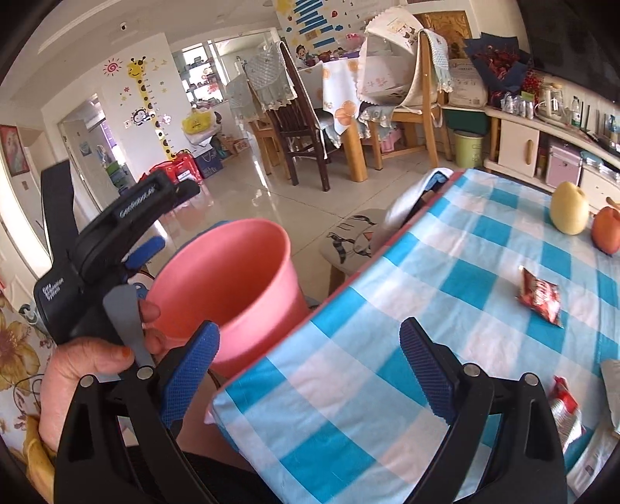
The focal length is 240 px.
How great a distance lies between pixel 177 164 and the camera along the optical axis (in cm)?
239.4

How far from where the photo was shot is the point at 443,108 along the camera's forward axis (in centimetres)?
111.2

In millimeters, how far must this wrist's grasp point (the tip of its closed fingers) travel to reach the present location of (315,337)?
103

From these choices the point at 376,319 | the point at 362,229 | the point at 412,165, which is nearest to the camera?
the point at 376,319

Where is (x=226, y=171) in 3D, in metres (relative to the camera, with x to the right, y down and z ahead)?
(-1.052, -1.045, 2.669)

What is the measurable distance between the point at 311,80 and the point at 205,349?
4.633 feet

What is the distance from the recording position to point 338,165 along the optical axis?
172.3 cm

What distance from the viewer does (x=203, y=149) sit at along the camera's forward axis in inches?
102.90

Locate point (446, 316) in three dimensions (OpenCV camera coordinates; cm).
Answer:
(13.2, 5.9, 20.2)

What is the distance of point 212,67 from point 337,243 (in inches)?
165.31

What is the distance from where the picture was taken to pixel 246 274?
38.3cm

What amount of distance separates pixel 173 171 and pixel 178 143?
47.2 cm

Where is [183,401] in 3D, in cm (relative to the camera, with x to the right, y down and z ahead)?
(-4.9, 5.5, 6.9)

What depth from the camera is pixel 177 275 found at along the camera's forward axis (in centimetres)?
32.7

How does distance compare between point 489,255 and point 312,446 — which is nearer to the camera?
point 312,446

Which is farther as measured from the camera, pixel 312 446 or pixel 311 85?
pixel 311 85

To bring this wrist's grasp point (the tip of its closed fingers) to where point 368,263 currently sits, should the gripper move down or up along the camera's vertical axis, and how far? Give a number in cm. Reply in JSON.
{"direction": "up", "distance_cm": 2.9}

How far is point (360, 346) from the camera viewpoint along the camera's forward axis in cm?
20.8

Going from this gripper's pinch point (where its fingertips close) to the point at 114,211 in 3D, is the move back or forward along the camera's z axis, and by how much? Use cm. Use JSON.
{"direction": "back", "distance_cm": 3.4}

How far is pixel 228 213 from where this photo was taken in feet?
5.550

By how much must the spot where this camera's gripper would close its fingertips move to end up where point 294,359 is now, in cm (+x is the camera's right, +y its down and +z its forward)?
(-1.7, 6.1, 8.2)

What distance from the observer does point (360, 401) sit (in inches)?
6.63

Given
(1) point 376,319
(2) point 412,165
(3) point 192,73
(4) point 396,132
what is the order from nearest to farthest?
1. (1) point 376,319
2. (2) point 412,165
3. (4) point 396,132
4. (3) point 192,73

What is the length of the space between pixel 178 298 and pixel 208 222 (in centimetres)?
152.3

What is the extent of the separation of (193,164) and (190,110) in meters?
0.830

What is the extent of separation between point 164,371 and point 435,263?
27.6 cm

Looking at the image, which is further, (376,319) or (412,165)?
(412,165)
